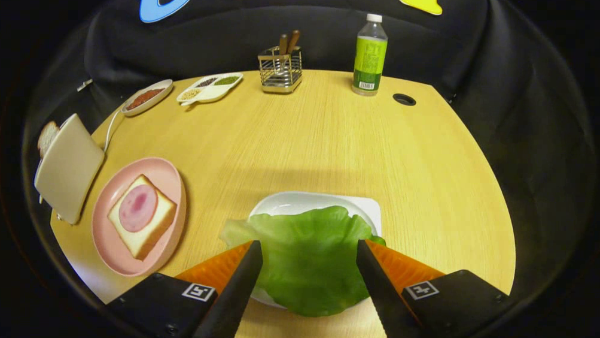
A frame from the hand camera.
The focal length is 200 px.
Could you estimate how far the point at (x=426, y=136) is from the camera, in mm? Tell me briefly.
In this image, the depth of the point at (x=426, y=136) is roughly 290 mm.
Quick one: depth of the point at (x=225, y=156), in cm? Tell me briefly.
In this image, the depth of the point at (x=225, y=156) is roughly 28.3 cm.
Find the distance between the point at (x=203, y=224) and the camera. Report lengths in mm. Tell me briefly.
The point at (x=203, y=224) lies at roughly 209 mm from the camera.
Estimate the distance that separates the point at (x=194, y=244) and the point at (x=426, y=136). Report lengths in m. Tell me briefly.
The Euclidean distance from the point at (x=194, y=244) to the point at (x=426, y=136) measures 0.397 m.
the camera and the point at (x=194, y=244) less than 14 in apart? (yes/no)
Yes.
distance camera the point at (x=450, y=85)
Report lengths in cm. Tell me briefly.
In camera coordinates, the point at (x=450, y=85) has a depth of 54.1 cm.
